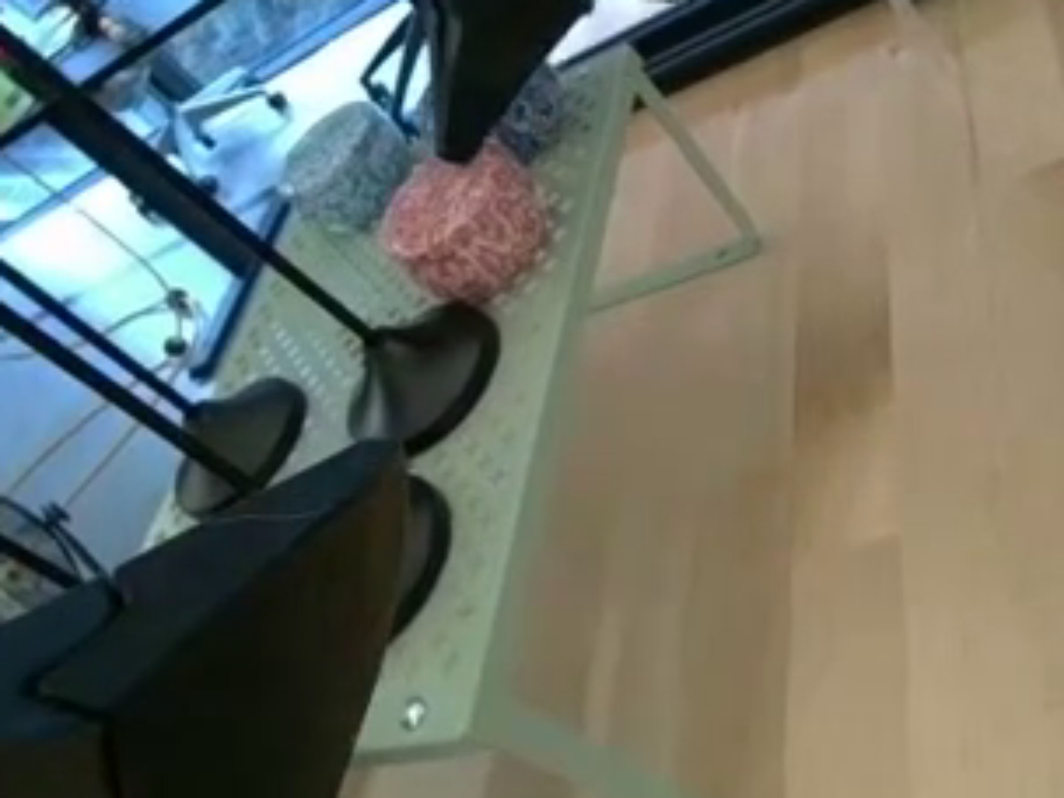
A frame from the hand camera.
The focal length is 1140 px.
1. gripper aperture needed for the small pink woven ball seen at (463, 225)?
The small pink woven ball seen at (463, 225) measures 59 mm across.
2. How far away does the small pink woven ball seen at (463, 225) sit from the point where this was shot?
The camera is separated from the small pink woven ball seen at (463, 225) by 422 mm.
3. distance from camera to the black candle stick holder seen at (432, 355)?
The black candle stick holder seen at (432, 355) appears at a camera distance of 420 mm.
